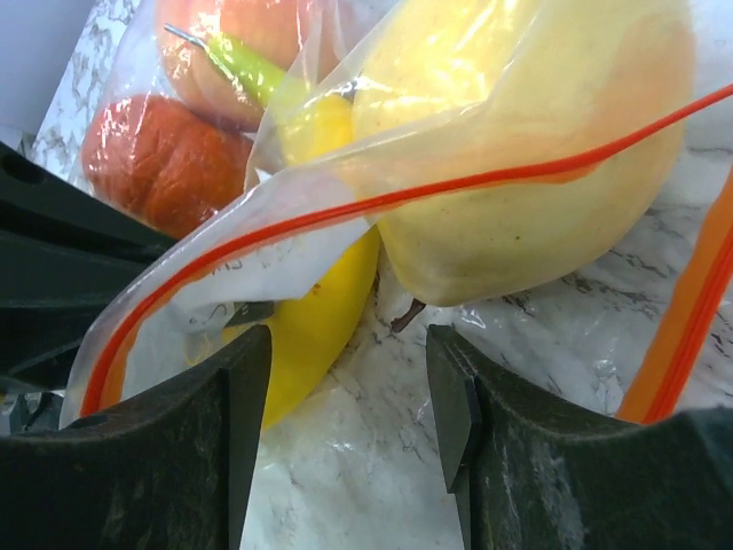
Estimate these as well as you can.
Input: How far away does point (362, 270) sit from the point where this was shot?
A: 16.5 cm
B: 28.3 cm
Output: A: 16.5 cm
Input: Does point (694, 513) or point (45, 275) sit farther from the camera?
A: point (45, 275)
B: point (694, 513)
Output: A: point (45, 275)
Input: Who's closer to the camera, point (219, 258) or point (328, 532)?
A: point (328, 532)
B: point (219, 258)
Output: B: point (219, 258)
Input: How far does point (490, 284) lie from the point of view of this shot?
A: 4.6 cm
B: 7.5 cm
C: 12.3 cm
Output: C: 12.3 cm
